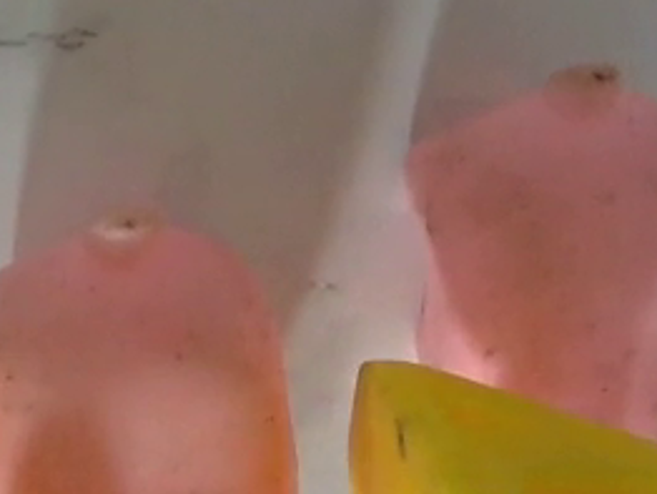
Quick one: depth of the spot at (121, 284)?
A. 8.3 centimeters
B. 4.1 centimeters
A
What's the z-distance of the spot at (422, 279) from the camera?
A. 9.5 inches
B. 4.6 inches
B
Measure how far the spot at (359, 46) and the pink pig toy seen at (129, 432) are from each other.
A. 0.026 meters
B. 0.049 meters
B
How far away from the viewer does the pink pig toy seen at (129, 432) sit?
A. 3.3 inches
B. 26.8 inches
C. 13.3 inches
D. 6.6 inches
A
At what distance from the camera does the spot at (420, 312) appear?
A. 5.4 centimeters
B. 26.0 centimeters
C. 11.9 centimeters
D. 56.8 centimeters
C
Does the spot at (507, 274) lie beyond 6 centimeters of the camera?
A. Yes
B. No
A
